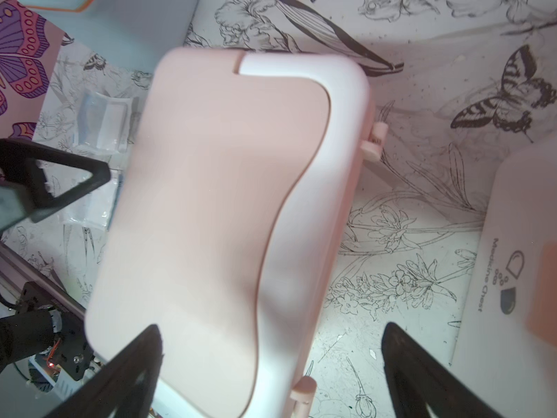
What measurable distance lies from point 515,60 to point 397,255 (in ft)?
0.68

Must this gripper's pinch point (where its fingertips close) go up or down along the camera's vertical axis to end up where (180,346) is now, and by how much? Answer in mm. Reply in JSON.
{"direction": "down", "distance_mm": 26}

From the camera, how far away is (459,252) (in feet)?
0.76

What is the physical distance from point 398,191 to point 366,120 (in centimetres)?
15.5

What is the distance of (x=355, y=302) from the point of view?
254 mm

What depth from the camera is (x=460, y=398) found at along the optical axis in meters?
0.06

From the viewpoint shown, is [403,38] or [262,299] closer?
[262,299]

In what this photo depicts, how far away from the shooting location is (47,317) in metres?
0.37

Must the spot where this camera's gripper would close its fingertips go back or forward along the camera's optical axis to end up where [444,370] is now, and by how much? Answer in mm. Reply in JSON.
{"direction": "back", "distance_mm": 23}

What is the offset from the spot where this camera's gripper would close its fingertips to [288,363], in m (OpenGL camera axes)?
(0.008, -0.023, -0.023)

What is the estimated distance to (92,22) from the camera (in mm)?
263

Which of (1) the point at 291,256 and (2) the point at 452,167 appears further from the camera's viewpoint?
(2) the point at 452,167

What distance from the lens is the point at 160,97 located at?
0.16m

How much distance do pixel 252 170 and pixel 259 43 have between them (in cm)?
26.7

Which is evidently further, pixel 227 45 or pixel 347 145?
pixel 227 45

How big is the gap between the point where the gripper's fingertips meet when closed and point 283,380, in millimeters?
39

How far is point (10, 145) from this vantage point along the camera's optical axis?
7.09 inches

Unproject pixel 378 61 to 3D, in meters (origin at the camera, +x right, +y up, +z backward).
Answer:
(0.113, 0.156, -0.268)

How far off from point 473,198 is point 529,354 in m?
0.14

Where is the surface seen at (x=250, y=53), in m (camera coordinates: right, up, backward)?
(-0.017, 0.090, -0.144)

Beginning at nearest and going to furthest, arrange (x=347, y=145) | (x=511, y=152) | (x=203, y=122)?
(x=347, y=145) → (x=203, y=122) → (x=511, y=152)

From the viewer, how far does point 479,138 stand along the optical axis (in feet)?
0.77

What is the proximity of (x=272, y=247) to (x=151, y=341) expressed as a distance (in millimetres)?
64

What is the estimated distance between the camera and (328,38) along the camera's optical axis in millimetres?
289

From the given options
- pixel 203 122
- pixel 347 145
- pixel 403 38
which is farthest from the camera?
pixel 403 38

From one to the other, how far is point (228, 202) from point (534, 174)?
210 mm

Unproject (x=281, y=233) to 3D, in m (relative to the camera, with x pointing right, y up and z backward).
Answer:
(0.001, -0.012, -0.125)
